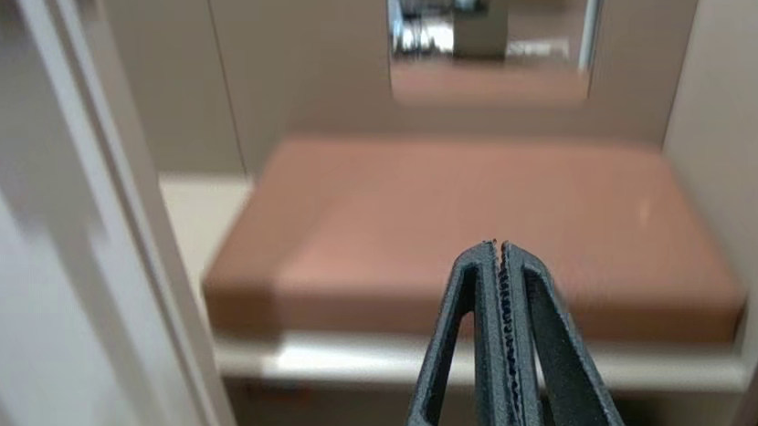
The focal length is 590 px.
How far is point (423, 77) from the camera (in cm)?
107.6
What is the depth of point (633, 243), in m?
0.795
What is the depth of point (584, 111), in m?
1.024
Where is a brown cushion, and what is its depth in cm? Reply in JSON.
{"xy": [366, 212], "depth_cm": 84.7}
